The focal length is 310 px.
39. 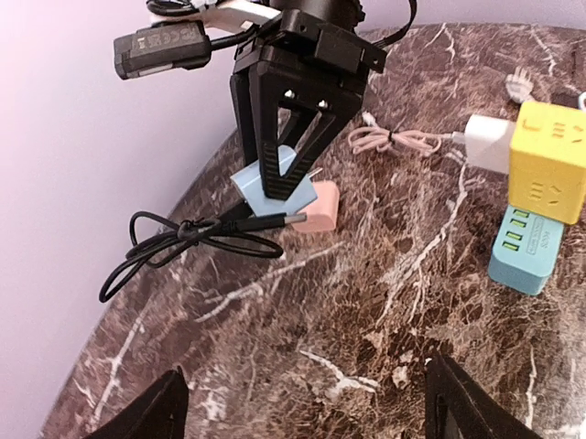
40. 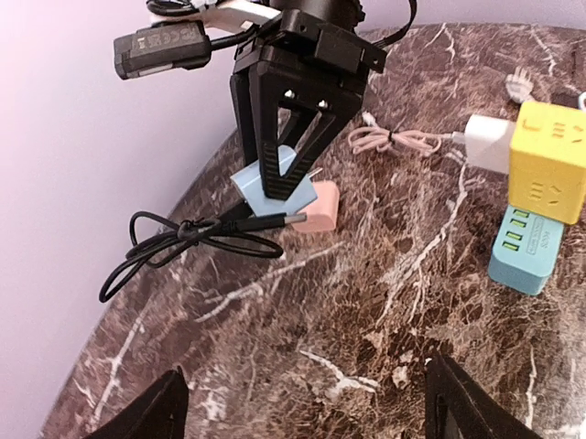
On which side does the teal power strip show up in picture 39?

Right.

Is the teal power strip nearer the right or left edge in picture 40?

Right.

